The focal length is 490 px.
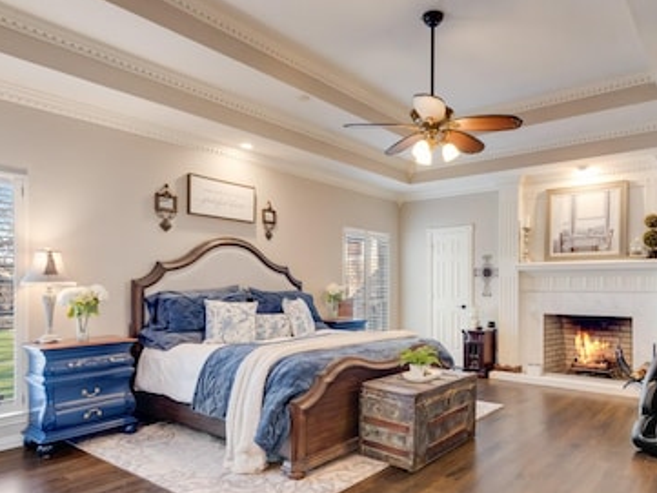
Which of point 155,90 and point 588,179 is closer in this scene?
point 155,90

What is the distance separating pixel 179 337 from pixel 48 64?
2.28m

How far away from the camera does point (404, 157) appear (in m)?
6.80

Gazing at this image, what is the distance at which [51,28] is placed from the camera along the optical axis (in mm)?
3795

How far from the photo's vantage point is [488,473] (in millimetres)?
3098

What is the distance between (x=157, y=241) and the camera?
16.7 ft

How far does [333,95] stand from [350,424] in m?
2.98

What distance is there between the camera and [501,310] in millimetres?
6459

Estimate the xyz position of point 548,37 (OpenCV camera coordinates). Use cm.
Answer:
(171, -161, 374)

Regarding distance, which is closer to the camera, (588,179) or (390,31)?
(390,31)

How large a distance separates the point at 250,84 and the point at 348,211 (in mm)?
2839

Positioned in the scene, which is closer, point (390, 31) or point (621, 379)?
point (390, 31)

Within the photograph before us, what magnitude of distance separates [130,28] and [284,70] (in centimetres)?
121

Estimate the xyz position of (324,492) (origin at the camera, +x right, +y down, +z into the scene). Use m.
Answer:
(-0.01, 1.50, 2.92)

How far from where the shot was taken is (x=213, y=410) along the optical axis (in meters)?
3.69

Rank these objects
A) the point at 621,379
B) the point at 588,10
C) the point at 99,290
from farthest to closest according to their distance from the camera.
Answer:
the point at 621,379 → the point at 99,290 → the point at 588,10

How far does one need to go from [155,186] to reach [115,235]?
623 mm

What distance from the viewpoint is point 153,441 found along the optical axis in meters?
4.05

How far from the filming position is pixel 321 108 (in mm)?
4919

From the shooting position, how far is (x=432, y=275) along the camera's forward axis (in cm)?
740

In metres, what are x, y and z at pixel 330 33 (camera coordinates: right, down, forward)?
(0.05, -1.61, 3.95)

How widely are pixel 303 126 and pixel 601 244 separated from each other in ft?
12.5

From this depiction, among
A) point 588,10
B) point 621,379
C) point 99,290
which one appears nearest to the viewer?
point 588,10
